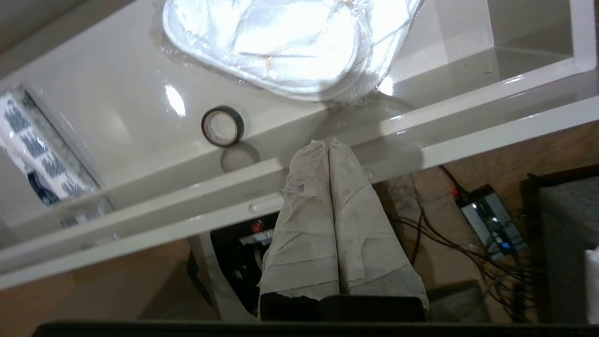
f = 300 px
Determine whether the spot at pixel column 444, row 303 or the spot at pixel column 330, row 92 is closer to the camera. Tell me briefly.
It's the spot at pixel column 330, row 92.
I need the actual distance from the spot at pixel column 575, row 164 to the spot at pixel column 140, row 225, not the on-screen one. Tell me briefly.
Roughly 100.9 cm.
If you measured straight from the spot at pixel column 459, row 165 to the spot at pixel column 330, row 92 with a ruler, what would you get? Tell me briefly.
Straight line: 63.2 cm.
